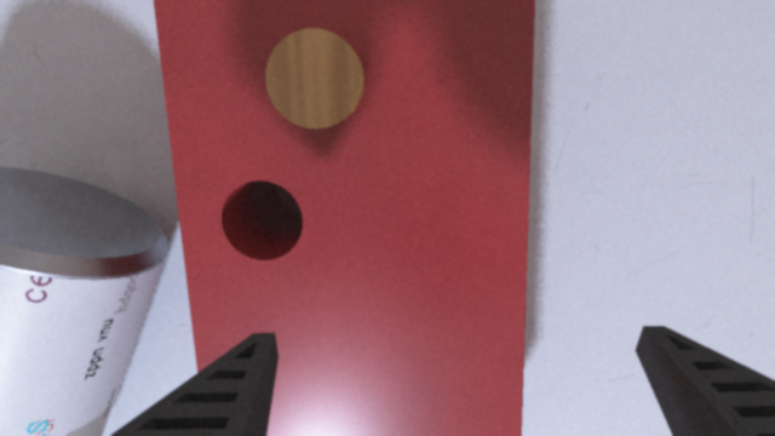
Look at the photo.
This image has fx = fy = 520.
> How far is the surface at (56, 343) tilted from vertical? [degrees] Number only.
44
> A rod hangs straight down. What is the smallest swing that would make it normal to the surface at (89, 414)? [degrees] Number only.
74
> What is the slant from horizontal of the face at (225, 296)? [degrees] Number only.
0
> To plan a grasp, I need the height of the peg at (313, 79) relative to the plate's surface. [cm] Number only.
0.7
